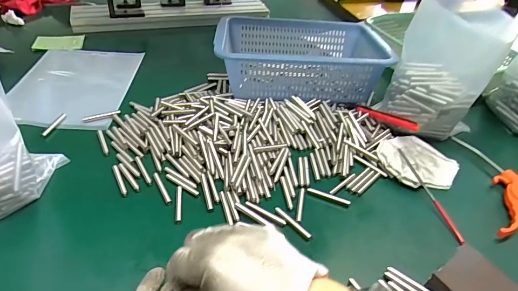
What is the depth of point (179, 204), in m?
0.450
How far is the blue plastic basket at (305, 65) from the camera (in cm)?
69.1
